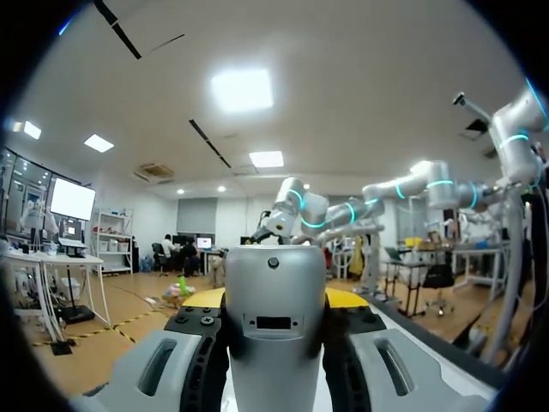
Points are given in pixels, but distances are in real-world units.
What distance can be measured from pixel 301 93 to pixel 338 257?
3.954 metres

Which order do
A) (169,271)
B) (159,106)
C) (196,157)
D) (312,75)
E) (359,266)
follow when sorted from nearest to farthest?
1. (312,75)
2. (159,106)
3. (196,157)
4. (359,266)
5. (169,271)

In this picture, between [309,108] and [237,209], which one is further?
[237,209]

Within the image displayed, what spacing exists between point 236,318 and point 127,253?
5080 mm

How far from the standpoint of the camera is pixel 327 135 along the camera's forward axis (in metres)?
2.606

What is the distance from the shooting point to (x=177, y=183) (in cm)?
426.3

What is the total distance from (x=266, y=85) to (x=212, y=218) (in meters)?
4.281

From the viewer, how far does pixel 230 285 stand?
0.077 m

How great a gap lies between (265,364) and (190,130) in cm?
294.2

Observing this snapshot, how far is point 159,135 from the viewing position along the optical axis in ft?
7.413

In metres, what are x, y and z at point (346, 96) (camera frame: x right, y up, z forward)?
(0.813, 1.382, 1.739)

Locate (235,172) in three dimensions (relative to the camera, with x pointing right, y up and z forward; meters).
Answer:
(-1.002, 0.929, 4.051)

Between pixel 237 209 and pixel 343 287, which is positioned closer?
pixel 343 287

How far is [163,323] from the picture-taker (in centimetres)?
152.8

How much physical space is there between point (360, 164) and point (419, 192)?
3275mm

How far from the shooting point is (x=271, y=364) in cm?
6.6

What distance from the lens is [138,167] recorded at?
10.576ft

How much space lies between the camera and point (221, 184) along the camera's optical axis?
174.40 inches

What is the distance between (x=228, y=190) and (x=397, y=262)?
432.0cm

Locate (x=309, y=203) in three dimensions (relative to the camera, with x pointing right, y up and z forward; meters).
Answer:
(0.118, 0.033, 0.699)

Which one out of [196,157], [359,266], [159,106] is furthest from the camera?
[359,266]

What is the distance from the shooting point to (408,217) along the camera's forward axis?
4269mm

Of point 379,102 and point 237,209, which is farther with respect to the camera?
point 237,209
